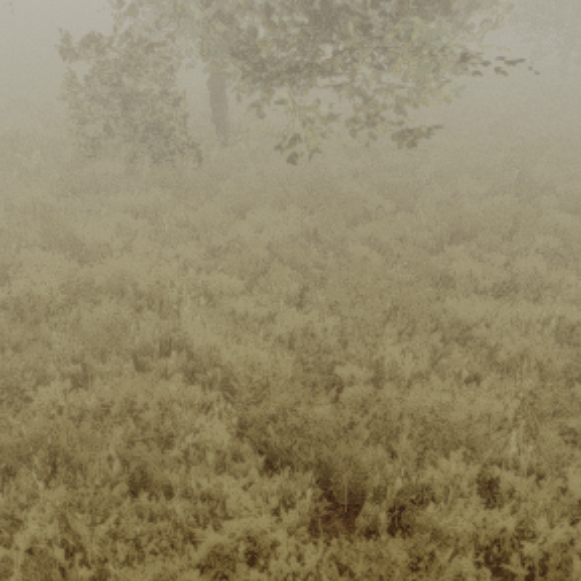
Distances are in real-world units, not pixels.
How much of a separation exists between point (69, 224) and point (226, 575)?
5.97 meters

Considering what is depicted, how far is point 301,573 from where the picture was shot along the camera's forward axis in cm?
376

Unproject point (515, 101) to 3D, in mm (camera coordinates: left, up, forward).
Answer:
(-8085, 6545, 24994)

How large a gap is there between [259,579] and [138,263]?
181 inches

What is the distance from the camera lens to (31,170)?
11.8 metres

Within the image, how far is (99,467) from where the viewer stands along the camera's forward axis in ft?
14.6

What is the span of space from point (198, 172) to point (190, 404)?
782 cm

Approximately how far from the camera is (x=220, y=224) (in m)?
9.31

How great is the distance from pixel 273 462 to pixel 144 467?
1103 mm

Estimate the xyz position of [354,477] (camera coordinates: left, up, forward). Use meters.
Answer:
(-0.48, -1.44, 4.77)

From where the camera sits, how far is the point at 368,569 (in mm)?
3748

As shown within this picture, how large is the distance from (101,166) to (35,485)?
26.8 feet

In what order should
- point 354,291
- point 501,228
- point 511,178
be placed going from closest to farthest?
point 354,291 → point 501,228 → point 511,178

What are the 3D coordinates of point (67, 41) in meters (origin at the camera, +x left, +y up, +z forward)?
(4.00, 4.32, 12.31)

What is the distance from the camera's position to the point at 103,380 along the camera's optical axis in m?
5.87

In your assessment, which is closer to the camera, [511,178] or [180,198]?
[180,198]

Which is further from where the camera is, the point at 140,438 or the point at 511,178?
the point at 511,178

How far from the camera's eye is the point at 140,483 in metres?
4.69

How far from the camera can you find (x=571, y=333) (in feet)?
24.7

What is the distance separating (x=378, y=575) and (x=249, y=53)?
28.8 ft

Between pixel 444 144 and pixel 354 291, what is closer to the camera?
pixel 354 291

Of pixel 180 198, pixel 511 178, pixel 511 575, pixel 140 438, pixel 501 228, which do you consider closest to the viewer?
pixel 511 575

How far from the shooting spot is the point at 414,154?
604 inches
